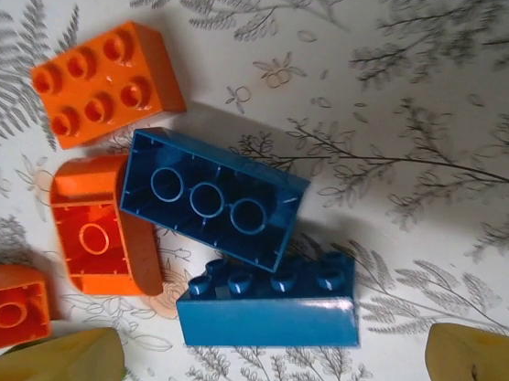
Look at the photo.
1. Does the orange lego @ (113, 80) measure less than 2 in from side to side?
Options: No | Yes
Yes
2. From where this photo was taken, how far away is the orange lego @ (113, 80)?
Options: 7.0 in | 4.9 in
4.9 in
3. Need depth of the blue brick @ (237, 304) from the camera.
Options: 2.3 in | 1.1 in | 4.8 in
4.8 in
